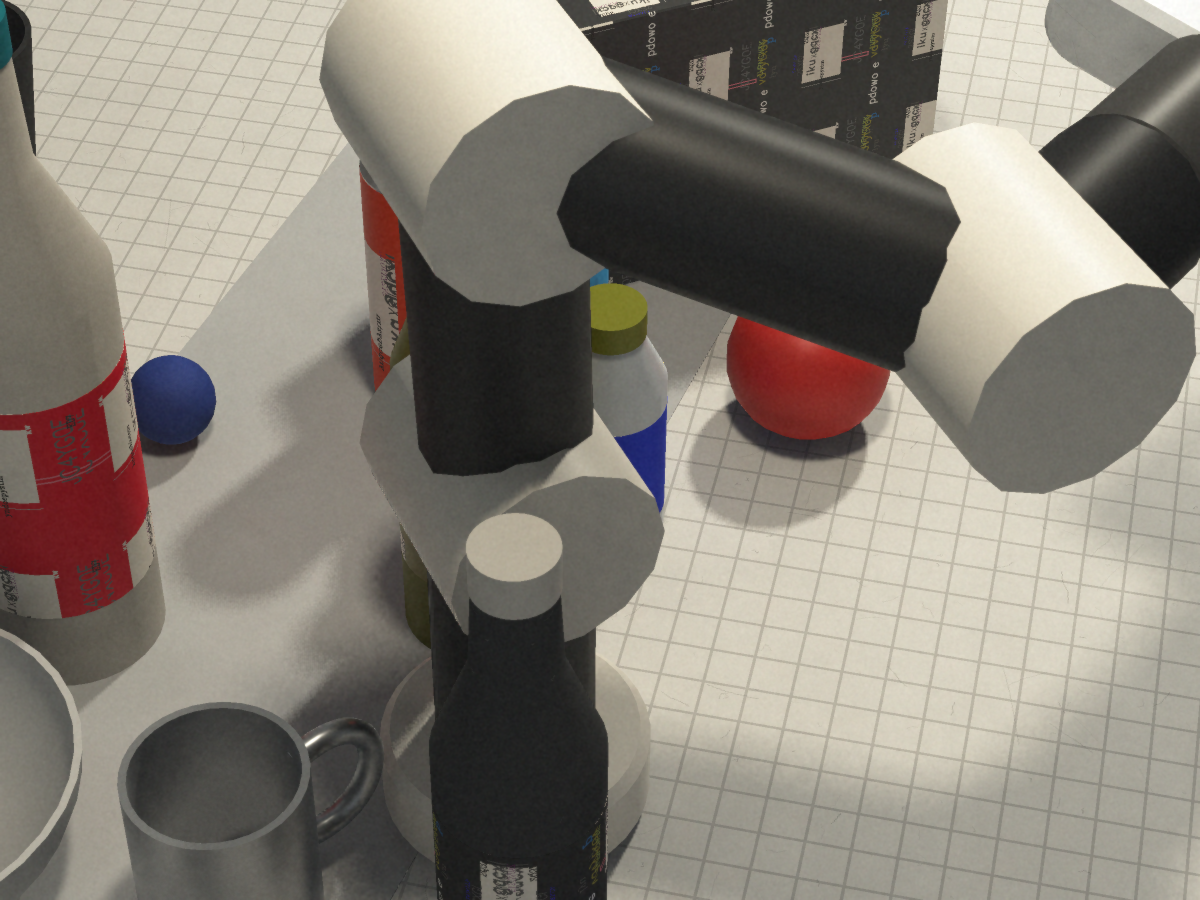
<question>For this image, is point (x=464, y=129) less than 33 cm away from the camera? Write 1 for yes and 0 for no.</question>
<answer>0</answer>
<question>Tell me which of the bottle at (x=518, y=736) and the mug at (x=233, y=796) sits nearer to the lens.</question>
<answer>bottle</answer>
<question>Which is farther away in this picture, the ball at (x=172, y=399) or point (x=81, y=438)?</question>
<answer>ball at (x=172, y=399)</answer>
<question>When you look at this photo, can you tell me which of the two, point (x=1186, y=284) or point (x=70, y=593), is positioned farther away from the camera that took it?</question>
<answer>point (x=1186, y=284)</answer>
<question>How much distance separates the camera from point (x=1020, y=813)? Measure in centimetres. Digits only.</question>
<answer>104</answer>
